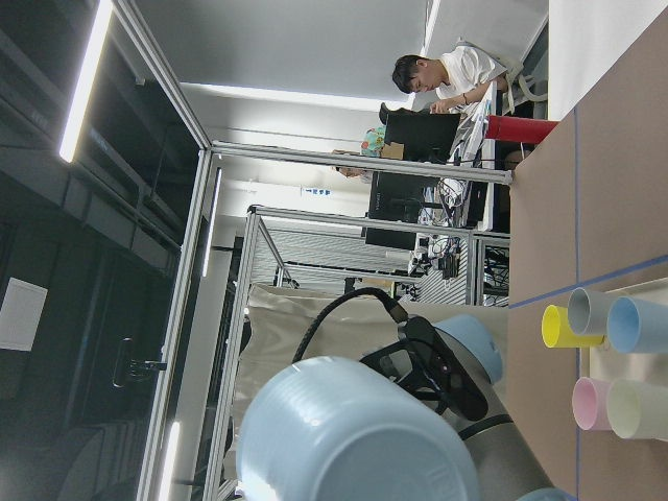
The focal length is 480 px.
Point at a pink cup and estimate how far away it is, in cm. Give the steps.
Pixel: (590, 391)
Endpoints: (590, 378), (592, 429)
Size in the image = √((592 − 590)² + (429 − 378)²) = 51 px
True size ≈ 7.3 cm
Distance = focal length × true size ÷ size in the image = 480 × 7.3 ÷ 51 = 68.7 cm
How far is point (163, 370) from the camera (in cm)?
128.1
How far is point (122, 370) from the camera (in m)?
1.250
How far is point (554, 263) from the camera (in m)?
1.083
